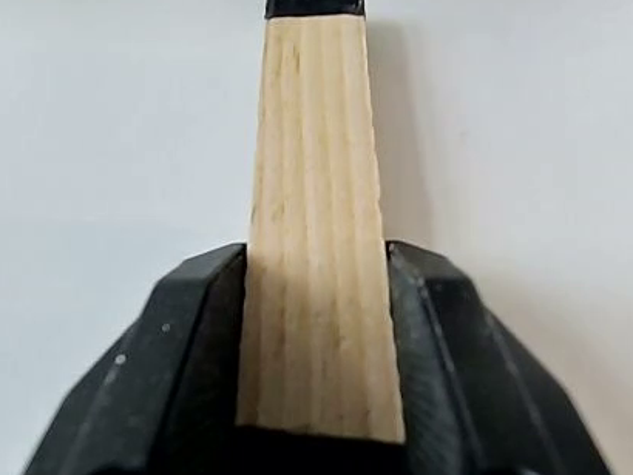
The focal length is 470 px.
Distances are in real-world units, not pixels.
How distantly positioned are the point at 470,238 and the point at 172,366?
0.235ft

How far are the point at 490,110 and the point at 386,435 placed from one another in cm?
9.0

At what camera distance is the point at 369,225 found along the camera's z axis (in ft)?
0.314

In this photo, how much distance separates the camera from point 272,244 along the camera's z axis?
0.095 m

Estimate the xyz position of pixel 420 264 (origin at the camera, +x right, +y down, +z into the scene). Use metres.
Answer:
(0.019, 0.005, 0.083)

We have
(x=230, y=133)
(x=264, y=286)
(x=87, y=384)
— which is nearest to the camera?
(x=87, y=384)

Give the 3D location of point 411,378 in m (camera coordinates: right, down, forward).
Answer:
(0.015, 0.022, 0.073)

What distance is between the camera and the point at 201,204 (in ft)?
0.366

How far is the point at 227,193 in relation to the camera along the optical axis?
4.47 inches

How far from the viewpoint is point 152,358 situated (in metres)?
0.063

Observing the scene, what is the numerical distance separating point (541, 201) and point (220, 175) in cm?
7.8

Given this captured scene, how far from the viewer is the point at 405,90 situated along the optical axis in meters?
0.128

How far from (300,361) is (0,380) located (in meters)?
0.057

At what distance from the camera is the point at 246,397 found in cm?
8.1

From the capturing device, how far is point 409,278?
0.079 m

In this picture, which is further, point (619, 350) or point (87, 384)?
point (619, 350)

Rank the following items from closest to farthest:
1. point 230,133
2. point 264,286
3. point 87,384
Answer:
point 87,384, point 264,286, point 230,133

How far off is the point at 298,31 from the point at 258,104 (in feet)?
0.081

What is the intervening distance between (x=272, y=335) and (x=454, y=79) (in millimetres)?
90

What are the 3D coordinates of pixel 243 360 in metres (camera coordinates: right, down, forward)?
(-0.013, 0.022, 0.084)

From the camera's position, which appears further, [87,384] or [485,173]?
[485,173]

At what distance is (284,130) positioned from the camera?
0.109 m
